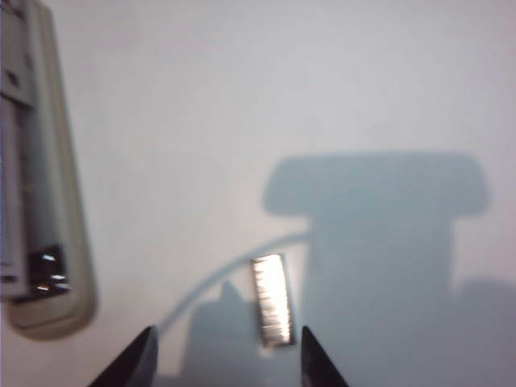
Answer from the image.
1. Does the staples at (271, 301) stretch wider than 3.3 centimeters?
No.
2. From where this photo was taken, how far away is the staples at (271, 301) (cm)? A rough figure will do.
14 centimeters.
